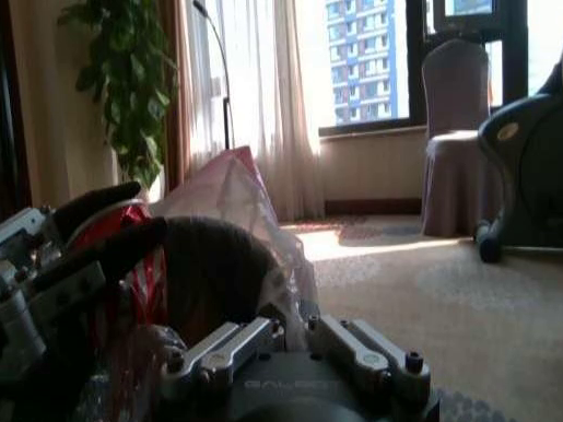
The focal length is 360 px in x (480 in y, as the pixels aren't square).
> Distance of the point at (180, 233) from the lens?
About 23.7 cm.
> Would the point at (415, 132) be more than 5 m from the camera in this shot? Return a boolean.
false
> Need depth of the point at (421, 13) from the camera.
Roughly 261.9 cm from the viewpoint.
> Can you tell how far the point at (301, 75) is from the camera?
Close to 278.4 cm.
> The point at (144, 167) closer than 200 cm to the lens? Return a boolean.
false
